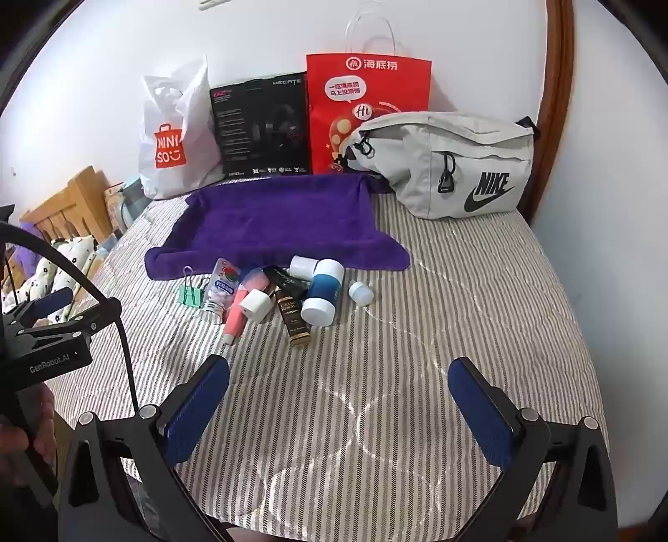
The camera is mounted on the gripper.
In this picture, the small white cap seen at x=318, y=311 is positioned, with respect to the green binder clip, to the right.
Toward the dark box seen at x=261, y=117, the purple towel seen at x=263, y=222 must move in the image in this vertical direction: up.
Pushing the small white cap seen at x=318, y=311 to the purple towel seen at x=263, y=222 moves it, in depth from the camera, farther
